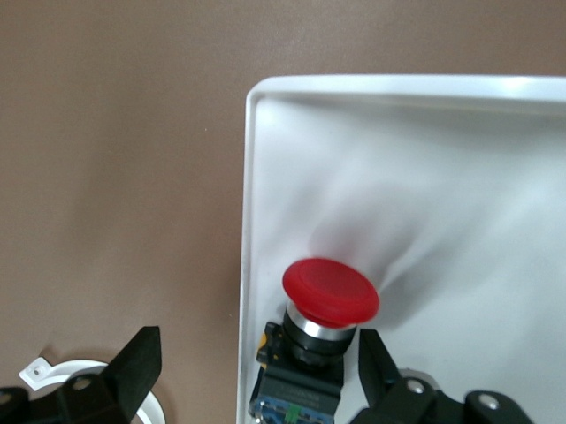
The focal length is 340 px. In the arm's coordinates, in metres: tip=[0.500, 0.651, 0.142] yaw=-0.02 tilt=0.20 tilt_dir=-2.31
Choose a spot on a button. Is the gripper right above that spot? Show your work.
Button: at (330, 295)
Spot straight below the gripper: (262, 337)
Offset right in the image ≈ 0.031 m
Offset up in the image ≈ 0.034 m
Image right, in the arm's axes = (cos(yaw), sin(yaw)) = (cos(-0.02), sin(-0.02)) = (1.000, -0.020)
Image up, in the arm's axes = (-sin(yaw), cos(yaw)) = (0.020, 1.000)
Move = offset right × image right + offset up × image up = 0.031 × (1.000, -0.020) + 0.034 × (0.020, 1.000) = (0.032, 0.033) m
Goal = tip + move = (0.500, 0.651) + (0.032, 0.033) = (0.532, 0.684) m
Length of the move = √(0.032² + 0.033²) = 0.046 m
Lined up (within 0.02 m)? 0.046 ≥ 0.02, so no
